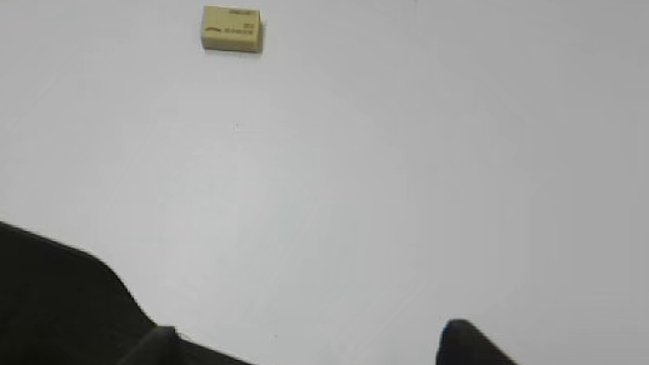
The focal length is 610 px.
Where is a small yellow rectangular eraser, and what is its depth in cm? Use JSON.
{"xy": [230, 29], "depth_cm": 34.1}
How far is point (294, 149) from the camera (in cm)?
33.3
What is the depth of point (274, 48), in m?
0.35
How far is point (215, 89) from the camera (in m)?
0.34
